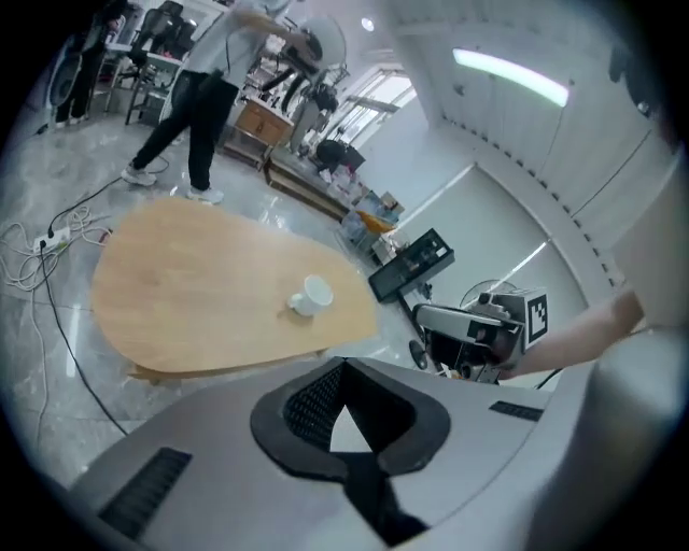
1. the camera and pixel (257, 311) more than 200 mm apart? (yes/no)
Yes
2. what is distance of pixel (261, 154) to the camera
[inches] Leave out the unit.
74.7
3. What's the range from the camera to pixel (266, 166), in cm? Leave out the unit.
202.7
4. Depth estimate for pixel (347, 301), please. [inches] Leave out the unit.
29.2
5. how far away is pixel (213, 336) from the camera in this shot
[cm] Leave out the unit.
28.3
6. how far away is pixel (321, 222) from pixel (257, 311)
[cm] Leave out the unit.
218.7
